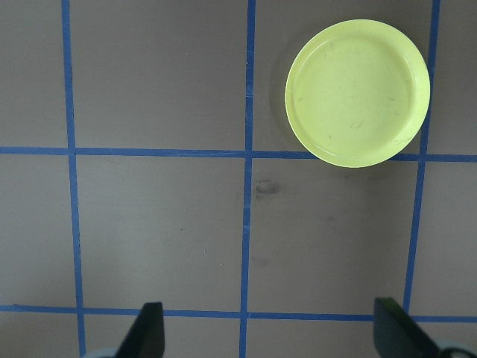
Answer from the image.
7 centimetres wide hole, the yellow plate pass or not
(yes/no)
no
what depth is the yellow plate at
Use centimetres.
45.6 centimetres
